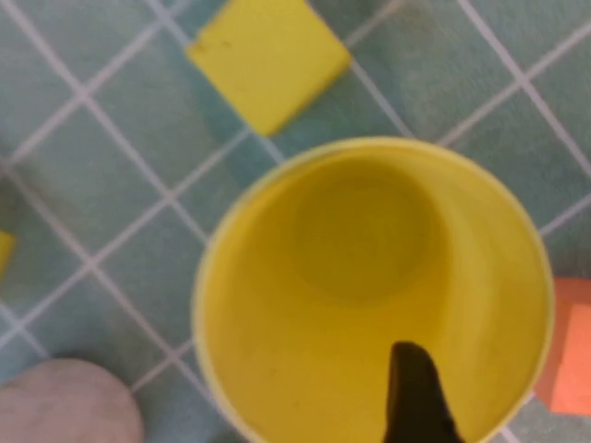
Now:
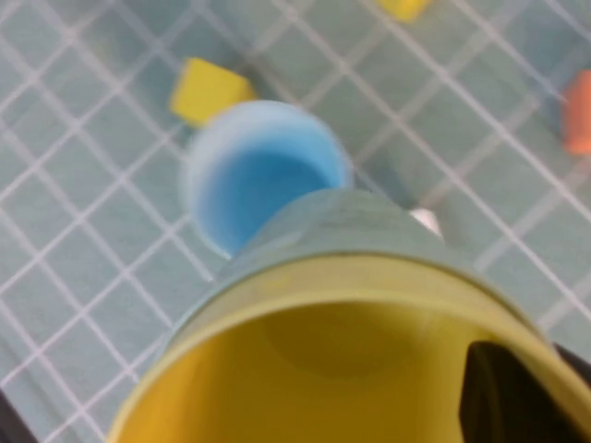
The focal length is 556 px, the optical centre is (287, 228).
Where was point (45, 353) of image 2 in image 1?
out of view
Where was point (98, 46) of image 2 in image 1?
out of view
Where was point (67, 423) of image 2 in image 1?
out of view
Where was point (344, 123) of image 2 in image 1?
[156, 292]
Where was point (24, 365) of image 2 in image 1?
out of view
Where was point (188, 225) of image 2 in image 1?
out of view
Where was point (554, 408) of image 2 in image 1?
on the gripper
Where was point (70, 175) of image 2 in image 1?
out of view
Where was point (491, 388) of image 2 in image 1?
on the gripper
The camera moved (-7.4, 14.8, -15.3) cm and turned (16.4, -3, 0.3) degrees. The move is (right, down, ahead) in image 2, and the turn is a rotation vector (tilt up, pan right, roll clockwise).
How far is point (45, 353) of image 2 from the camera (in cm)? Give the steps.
Match in image 1: out of view, so can't triangulate
Depth by eye ≈ 36.0 cm
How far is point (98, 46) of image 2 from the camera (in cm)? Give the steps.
Match in image 1: out of view, so can't triangulate
Depth by eye ≈ 37.2 cm
